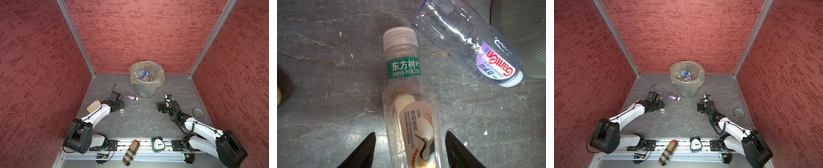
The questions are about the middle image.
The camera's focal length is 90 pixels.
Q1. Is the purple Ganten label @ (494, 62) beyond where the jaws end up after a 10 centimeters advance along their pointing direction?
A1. no

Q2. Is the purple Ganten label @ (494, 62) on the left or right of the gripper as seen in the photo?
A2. That's right.

